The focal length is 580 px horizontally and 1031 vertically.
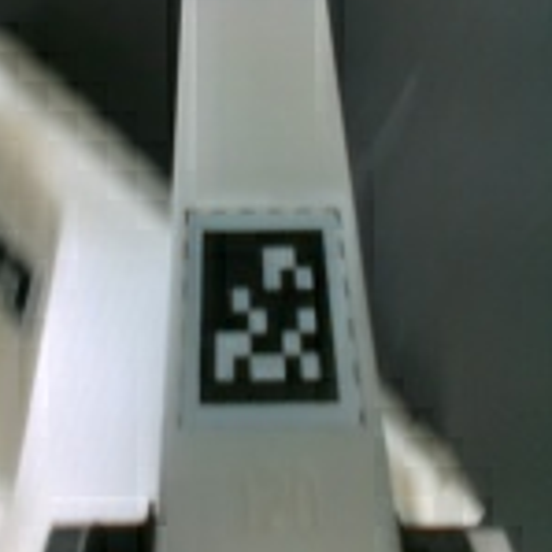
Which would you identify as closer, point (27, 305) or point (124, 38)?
point (27, 305)

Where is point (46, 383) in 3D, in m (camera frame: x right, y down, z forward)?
(-0.095, 0.025, 0.238)

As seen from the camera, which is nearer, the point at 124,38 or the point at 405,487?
the point at 124,38

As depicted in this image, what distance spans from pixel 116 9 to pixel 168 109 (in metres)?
0.029

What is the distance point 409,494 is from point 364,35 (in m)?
0.122

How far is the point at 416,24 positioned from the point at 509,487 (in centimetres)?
14.5

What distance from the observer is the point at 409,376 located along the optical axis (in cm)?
27.8

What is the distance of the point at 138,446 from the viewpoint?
0.834ft

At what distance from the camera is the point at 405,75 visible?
248 mm

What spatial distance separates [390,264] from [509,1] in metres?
0.078

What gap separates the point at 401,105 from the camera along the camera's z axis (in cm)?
25.0

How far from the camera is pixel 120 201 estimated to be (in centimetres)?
22.9

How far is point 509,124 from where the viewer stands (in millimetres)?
264

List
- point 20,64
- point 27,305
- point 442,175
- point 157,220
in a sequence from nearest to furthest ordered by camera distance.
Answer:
1. point 27,305
2. point 20,64
3. point 157,220
4. point 442,175

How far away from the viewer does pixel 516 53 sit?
0.845 ft

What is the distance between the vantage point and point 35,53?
211 millimetres

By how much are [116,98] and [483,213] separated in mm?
163

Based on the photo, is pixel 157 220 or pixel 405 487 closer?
pixel 157 220

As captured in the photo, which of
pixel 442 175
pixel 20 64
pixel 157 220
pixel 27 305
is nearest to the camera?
pixel 27 305

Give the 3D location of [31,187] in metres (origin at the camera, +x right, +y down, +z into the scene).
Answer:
(-0.092, -0.019, 0.213)

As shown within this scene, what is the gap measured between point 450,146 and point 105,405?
16.1 centimetres

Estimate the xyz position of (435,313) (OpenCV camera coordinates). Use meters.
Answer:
(0.072, 0.009, 0.274)

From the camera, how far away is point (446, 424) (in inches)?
11.37
